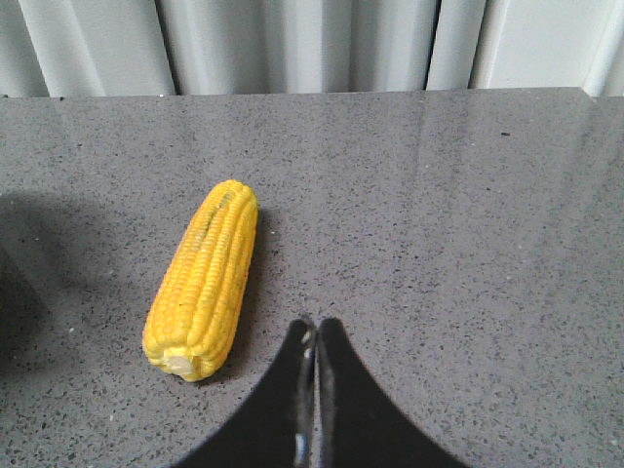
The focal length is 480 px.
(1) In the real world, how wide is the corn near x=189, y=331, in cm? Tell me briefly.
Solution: To grasp the corn near x=189, y=331, the gripper must open about 4.8 cm.
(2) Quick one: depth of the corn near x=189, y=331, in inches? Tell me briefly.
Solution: From where the picture was taken, the corn near x=189, y=331 is about 9.9 in away.
